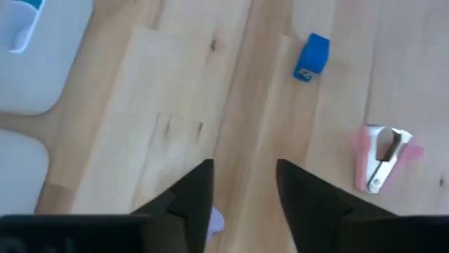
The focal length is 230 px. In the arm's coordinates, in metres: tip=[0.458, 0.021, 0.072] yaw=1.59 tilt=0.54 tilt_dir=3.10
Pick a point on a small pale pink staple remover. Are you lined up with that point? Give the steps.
Small pale pink staple remover: pixel (374, 171)
Spot straight below the gripper: (235, 170)
Error right in the image ≈ 0.111 m
Error up in the image ≈ -0.002 m
Image right, in the arm's axes = (cos(yaw), sin(yaw)) = (cos(1.59), sin(1.59)) = (-0.019, 1.000)
Image up, in the arm's axes = (-sin(yaw), cos(yaw)) = (-1.000, -0.019)
Move = error right × image right + error up × image up = 0.111 × (-0.019, 1.000) + (-0.002) × (-1.000, -0.019) = (0.000, 0.111) m
New position = tip + move = (0.458, 0.021) + (0.000, 0.111) = (0.458, 0.132) m
Length of the move = √(0.000² + 0.111²) = 0.111 m
Lined up (within 0.02 m)? 0.111 ≥ 0.02, so no
